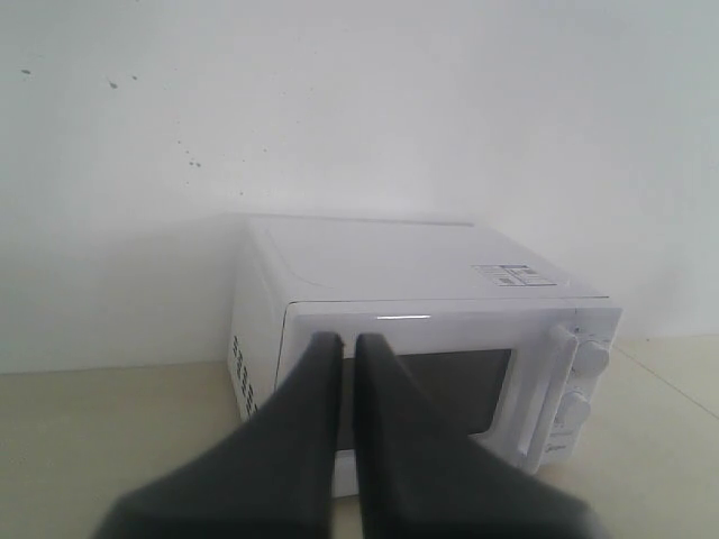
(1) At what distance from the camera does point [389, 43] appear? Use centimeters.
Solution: Its depth is about 75.9cm.
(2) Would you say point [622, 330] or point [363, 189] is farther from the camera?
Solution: That's point [622, 330].
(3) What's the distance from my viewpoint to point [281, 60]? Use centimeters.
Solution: I'd estimate 72.3cm.
